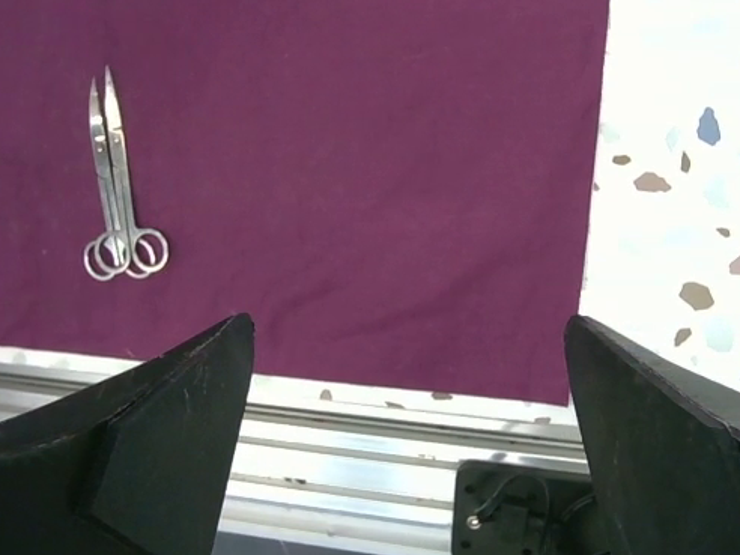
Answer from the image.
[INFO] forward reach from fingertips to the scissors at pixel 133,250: 7.1 inches
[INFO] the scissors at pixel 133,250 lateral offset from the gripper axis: 7.5 inches left
